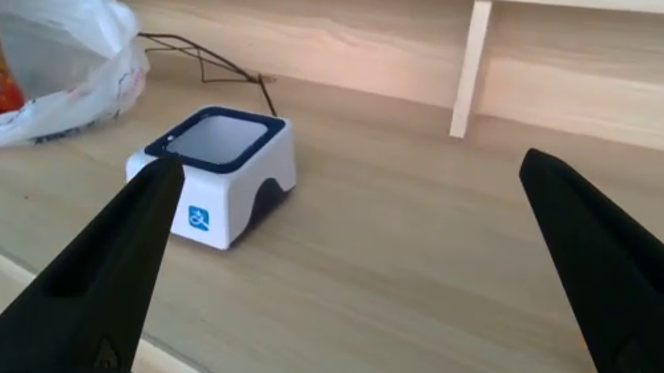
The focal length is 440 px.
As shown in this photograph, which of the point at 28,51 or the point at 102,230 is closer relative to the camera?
the point at 102,230

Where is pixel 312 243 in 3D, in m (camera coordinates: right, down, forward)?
(-0.015, 0.044, 0.337)

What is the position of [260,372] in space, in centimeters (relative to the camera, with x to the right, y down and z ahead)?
(-3.9, 10.3, 23.9)

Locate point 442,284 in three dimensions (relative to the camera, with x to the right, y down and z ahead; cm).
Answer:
(7.7, 6.9, 30.5)

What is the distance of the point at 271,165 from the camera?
346 millimetres

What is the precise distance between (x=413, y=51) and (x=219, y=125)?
34.4 centimetres

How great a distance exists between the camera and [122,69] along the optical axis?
0.51 m

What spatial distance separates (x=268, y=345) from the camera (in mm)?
255

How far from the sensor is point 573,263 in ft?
0.32

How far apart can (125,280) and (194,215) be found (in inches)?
9.35

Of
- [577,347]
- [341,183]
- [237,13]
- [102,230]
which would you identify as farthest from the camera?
[237,13]

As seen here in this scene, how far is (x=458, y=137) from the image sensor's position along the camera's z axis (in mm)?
521

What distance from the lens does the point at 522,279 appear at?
31.2 centimetres

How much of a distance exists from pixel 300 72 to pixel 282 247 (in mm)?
441

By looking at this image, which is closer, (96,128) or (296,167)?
(296,167)

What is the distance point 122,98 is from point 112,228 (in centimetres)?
49.1

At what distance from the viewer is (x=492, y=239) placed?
351 millimetres

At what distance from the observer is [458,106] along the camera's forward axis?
51.6 centimetres

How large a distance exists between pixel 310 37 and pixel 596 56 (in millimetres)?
389

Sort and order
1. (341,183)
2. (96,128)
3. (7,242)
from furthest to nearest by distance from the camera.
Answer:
1. (96,128)
2. (341,183)
3. (7,242)

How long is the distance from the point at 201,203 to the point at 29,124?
279 millimetres

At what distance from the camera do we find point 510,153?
0.49m

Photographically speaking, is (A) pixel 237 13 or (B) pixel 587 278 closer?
(B) pixel 587 278
